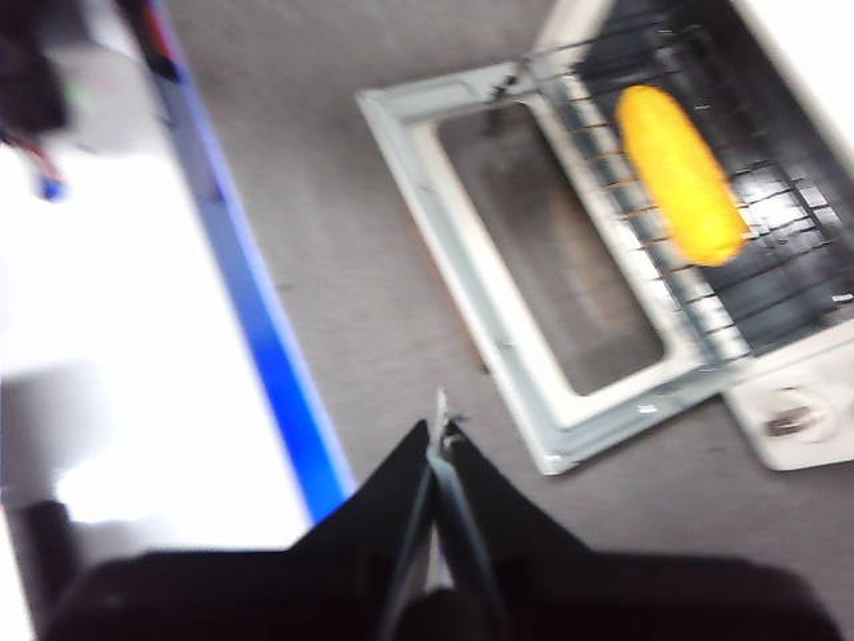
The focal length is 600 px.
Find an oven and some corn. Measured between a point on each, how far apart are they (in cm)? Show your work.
Oven: pixel (801, 414), depth ≈ 37.7 cm
Corn: pixel (678, 174), depth ≈ 39.3 cm
Gap in the image plane ≈ 16.9 cm
Depth gap = 39.3 - 37.7 = 1.6 cm
Straight-line distance = √(gap in the image plane² + depth gap²) = √(16.9² + 1.6²) = 17.0 cm
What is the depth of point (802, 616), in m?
0.053
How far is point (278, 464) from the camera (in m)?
0.375
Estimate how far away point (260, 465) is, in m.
0.372
